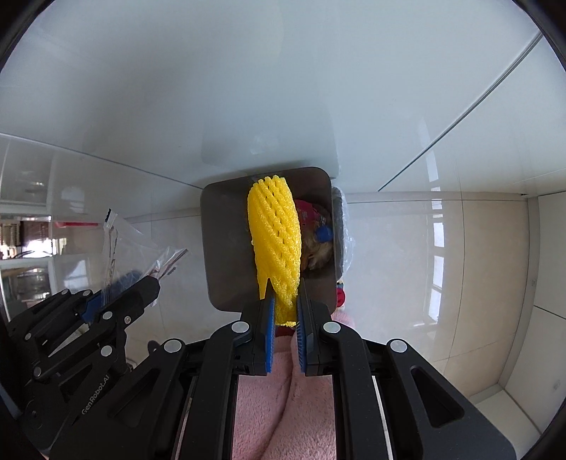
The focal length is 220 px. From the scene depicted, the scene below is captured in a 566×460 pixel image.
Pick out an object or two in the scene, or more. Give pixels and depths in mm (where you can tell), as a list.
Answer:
- yellow foam fruit net [276, 234]
- bin [226, 248]: 359 mm

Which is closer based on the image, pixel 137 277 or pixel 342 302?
pixel 137 277

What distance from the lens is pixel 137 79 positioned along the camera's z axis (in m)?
0.082

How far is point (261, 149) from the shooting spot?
23.4 centimetres

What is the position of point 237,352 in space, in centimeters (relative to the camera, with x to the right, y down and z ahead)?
(-1.6, 4.3, 6.9)

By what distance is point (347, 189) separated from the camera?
0.503 meters

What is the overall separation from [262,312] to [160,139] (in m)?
0.183

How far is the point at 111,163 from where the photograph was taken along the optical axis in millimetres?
193

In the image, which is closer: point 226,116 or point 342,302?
point 226,116

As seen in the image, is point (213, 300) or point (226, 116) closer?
point (226, 116)

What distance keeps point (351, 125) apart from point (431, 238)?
22.39 inches

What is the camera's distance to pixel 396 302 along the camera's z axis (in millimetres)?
593

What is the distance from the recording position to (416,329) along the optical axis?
57.9 centimetres

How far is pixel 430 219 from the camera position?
56.4cm

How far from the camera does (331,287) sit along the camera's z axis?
0.996 feet

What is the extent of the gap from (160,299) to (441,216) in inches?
42.99

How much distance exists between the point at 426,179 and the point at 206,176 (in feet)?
1.428

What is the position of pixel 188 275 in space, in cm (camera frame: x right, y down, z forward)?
(-34.6, 15.6, 73.9)
